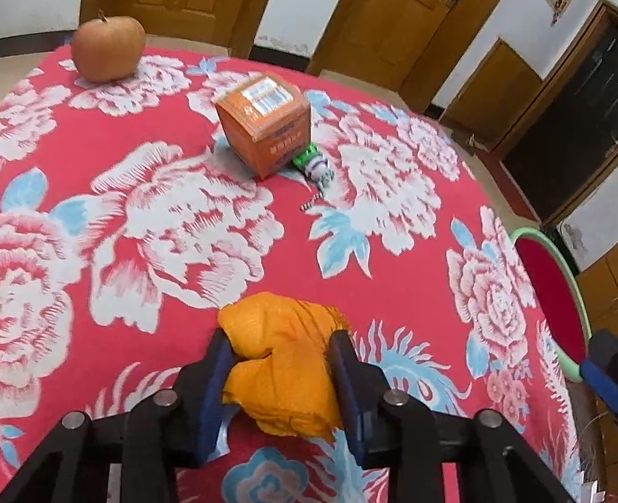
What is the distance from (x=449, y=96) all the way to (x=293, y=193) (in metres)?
2.395

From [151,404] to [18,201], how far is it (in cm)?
16.2

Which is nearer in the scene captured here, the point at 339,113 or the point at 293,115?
the point at 293,115

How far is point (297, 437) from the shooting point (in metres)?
0.129

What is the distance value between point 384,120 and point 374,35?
1.928 meters

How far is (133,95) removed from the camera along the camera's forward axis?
8.70 inches

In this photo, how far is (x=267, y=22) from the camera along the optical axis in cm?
138.0

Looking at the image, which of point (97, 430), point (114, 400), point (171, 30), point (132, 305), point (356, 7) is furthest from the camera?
point (356, 7)

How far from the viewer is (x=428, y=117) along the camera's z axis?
2.191m

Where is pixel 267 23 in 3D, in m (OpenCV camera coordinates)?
(-0.200, -1.221, 1.388)

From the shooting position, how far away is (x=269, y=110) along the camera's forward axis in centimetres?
17.4

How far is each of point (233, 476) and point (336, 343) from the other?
75 millimetres

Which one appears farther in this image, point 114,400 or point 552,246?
point 552,246

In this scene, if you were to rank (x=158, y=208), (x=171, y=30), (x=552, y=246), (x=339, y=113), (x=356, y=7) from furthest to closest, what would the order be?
(x=356, y=7) → (x=171, y=30) → (x=552, y=246) → (x=339, y=113) → (x=158, y=208)

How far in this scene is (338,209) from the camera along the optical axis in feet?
0.755

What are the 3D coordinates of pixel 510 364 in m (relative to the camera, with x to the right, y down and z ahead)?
(0.169, 0.092, 0.216)

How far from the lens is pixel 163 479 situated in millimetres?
44

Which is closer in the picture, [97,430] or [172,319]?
[97,430]

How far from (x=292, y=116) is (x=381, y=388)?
155 millimetres

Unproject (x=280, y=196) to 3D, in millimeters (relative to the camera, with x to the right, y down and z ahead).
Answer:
(-19, -37, 214)

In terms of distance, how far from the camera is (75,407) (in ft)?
0.310

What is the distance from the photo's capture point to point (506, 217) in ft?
5.829

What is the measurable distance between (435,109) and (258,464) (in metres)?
2.536
